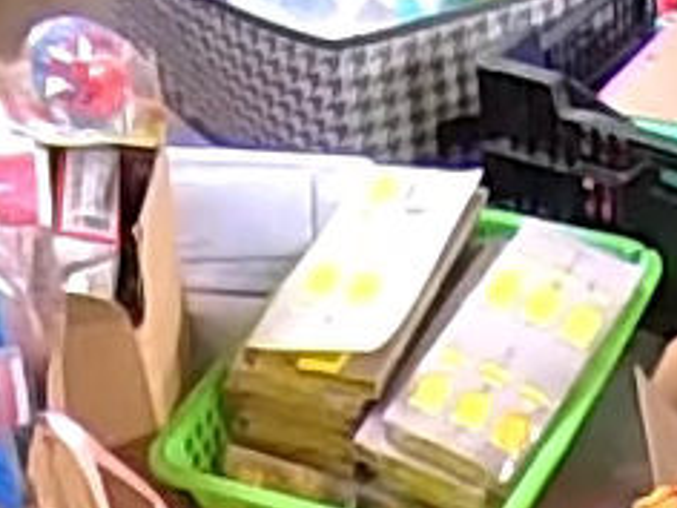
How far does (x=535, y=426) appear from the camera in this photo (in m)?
1.026

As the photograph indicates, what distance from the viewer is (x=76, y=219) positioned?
1.030 meters

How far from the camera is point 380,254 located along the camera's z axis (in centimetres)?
113.6

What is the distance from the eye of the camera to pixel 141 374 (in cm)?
105.7

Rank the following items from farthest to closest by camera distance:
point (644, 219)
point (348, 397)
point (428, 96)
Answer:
point (428, 96)
point (644, 219)
point (348, 397)

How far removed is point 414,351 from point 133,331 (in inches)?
6.80

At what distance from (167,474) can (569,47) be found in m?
0.472

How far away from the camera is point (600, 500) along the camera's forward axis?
44.85 inches

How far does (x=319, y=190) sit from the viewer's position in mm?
1309

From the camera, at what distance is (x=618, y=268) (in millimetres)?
1134

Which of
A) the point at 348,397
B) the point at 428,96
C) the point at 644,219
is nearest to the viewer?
the point at 348,397

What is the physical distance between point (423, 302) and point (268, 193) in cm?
26.2

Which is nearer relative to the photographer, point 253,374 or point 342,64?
point 253,374

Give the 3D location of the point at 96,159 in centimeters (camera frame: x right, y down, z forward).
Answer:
(-14.9, -5.9, 106.1)

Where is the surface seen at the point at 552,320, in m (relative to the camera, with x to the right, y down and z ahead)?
(0.139, 0.043, 1.078)

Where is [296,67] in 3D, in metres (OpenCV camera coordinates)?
(-0.031, -0.142, 1.283)

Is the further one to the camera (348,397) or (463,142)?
(463,142)

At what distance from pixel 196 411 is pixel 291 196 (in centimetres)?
26.8

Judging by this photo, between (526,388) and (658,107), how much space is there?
0.809 ft

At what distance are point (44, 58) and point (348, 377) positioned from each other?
0.882ft

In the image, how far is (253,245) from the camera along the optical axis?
132.6 centimetres

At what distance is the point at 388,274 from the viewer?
1.126m

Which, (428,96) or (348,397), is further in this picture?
(428,96)
